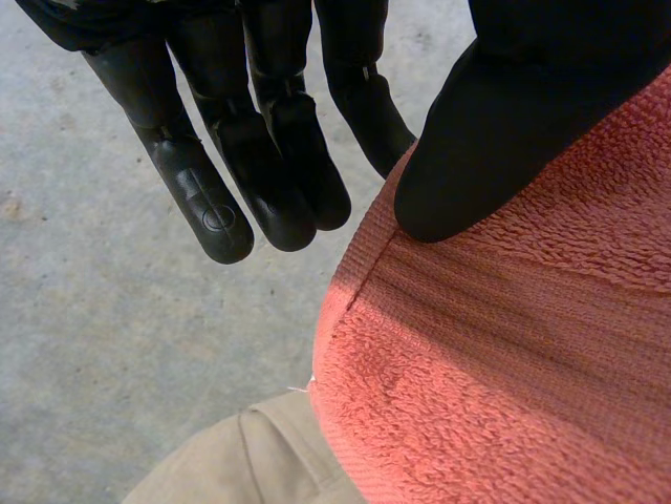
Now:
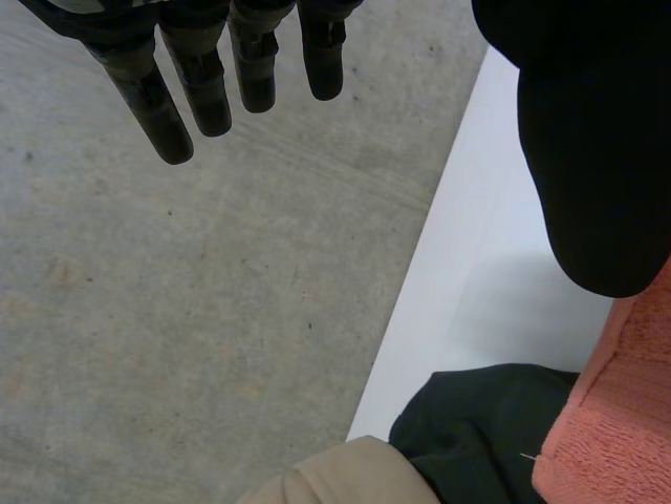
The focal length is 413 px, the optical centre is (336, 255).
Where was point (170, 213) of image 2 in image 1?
[139, 160]
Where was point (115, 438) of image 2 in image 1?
[56, 387]
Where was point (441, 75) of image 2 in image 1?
[427, 61]
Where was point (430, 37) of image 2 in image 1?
[420, 23]
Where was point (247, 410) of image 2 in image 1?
[200, 370]
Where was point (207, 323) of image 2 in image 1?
[166, 278]
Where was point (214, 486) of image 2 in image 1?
[157, 445]
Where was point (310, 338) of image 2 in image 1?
[271, 304]
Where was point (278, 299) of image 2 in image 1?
[242, 262]
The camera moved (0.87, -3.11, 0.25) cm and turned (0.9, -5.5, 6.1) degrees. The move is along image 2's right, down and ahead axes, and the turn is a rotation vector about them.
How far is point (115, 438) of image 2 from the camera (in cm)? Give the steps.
In image 1: (56, 387)
Lens distortion: small
Corrected for the turn = (56, 387) rotated by (-0.9, 5.5, -6.1) degrees = (124, 412)
Parallax in y = 412 - 438 = -26 px
Pixels from centre = 412 - 255 = 157 px
Depth = (focal length × move down - pixels from centre × move ahead) / parallax = (413 × (-3.11) - 157 × 0.25) / (-26) = (-1284.43 - 39.25) / (-26) = -1323.68 / (-26) = 50.9 cm
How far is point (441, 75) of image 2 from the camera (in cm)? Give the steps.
In image 1: (427, 61)
Lens distortion: small
Corrected for the turn = (427, 61) rotated by (-0.9, 5.5, -6.1) degrees = (447, 54)
Parallax in y = 54 - 75 = -21 px
Pixels from centre = 54 - 255 = -201 px
Depth = (focal length × move down - pixels from centre × move ahead) / parallax = (413 × (-3.11) - (-201) × 0.25) / (-21) = (-1284.43 - (-50.25)) / (-21) = -1234.18 / (-21) = 58.8 cm
